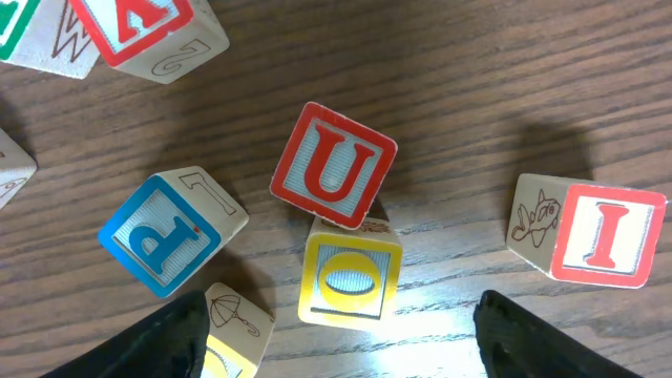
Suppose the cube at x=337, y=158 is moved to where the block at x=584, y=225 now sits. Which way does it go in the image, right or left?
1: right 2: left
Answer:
1
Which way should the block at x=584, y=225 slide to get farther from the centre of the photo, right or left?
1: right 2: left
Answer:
1
